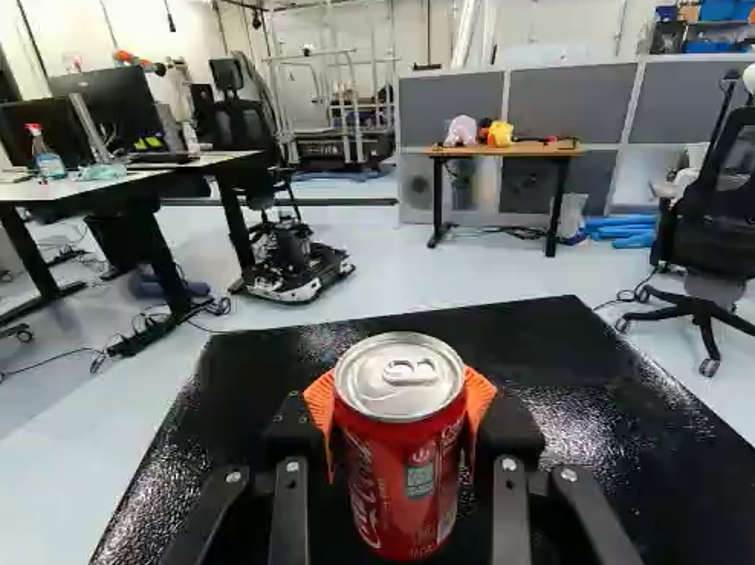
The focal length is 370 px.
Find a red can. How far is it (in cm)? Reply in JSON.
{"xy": [399, 414], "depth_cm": 14.0}
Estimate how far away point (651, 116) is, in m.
2.508
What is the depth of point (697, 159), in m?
1.897
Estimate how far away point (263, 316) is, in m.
2.085
